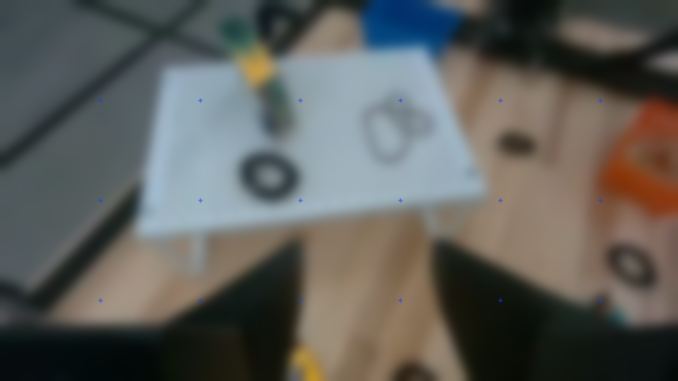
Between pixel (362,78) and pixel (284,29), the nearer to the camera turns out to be pixel (362,78).
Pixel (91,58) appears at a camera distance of 194.4 cm.
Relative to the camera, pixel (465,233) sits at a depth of 45.0 cm.
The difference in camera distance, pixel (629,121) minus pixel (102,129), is -111.9 cm.
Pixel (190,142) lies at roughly 34.8 cm from the camera.
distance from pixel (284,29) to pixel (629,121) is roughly 62.0 cm
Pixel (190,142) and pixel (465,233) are 34.9 cm apart.
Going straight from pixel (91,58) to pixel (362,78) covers 221.9 cm.
